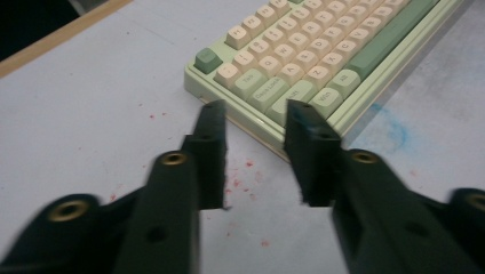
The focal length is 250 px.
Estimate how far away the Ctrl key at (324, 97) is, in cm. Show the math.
True size ≈ 1.6 cm
Edge pixels: (318, 92), (335, 108)
Size in the image = √((335 − 318)² + (108 − 92)²) = 23 px
Depth = focal length × true size ÷ size in the image = 250 × 1.6 ÷ 23 = 17.4 cm
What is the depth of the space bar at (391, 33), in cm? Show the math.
True size ≈ 1.7 cm
Edge pixels: (384, 27), (399, 41)
Size in the image = √((399 − 384)² + (41 − 27)²) = 21 px
Depth = focal length × true size ÷ size in the image = 250 × 1.7 ÷ 21 = 20.2 cm
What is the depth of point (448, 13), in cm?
22.5
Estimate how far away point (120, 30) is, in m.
0.337
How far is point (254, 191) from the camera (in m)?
0.177
